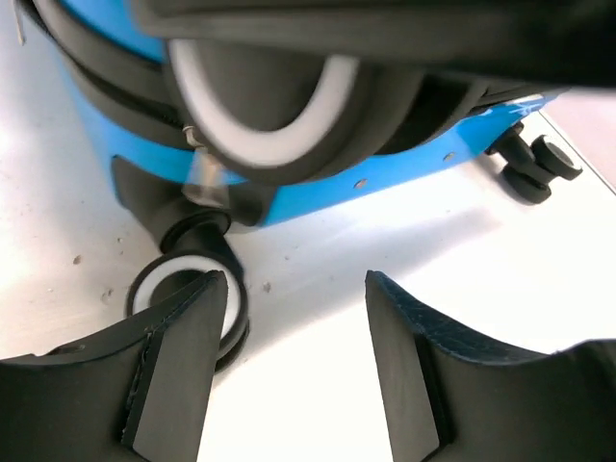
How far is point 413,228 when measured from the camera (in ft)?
1.035

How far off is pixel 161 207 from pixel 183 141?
5.1cm

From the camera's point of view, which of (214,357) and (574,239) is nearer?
(214,357)

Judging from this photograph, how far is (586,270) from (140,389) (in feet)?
1.393

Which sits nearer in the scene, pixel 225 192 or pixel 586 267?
pixel 225 192

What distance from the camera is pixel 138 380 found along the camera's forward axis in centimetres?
7.2

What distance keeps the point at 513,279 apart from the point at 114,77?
326mm

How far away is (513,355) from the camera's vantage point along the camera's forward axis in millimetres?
62

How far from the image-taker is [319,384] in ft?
0.724

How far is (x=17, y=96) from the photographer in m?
0.253

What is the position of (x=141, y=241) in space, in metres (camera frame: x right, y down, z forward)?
(-0.104, 0.003, 0.229)

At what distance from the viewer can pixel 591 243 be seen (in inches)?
15.58

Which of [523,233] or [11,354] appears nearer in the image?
[11,354]

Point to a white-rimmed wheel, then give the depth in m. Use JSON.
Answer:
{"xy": [168, 283], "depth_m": 0.174}

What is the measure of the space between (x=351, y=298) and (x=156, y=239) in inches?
5.22

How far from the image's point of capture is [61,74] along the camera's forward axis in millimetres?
275

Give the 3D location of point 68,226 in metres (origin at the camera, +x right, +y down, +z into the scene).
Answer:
(-0.142, -0.006, 0.219)

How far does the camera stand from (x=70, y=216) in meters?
0.223
